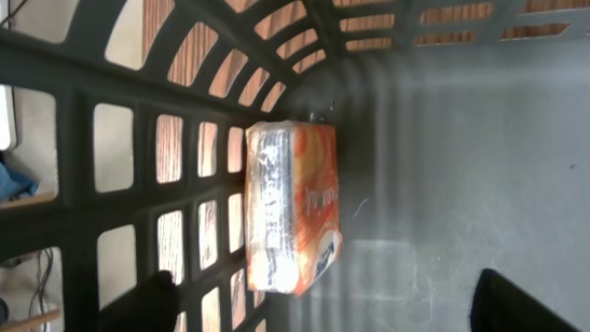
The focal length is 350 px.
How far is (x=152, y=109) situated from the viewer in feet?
0.350

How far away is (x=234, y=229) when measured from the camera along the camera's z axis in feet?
0.523

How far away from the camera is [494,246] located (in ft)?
0.594

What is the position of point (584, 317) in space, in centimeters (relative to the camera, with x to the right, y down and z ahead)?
(14.7, 7.7, 17.2)

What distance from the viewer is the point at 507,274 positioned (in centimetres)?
18.0

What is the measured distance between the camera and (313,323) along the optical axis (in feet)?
0.656

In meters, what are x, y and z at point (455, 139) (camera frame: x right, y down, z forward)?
(0.085, -0.014, 0.183)

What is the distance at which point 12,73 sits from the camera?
6.9 cm

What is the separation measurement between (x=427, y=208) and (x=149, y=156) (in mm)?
144

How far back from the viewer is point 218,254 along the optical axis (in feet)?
0.482

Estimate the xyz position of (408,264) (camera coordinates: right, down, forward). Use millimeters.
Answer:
(63, 55, 191)

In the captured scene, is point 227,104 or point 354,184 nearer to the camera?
point 227,104

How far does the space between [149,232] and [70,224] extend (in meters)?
0.028

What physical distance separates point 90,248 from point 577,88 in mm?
216

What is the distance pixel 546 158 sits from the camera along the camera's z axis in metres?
0.174

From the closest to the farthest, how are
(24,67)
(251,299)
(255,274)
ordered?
(24,67)
(255,274)
(251,299)

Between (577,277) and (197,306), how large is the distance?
0.185 meters

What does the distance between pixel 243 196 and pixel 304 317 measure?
86 mm

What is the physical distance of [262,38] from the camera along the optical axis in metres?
0.141

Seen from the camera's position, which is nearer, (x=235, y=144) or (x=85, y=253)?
(x=85, y=253)

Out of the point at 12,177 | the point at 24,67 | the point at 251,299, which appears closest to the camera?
the point at 24,67

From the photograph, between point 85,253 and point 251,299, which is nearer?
point 85,253
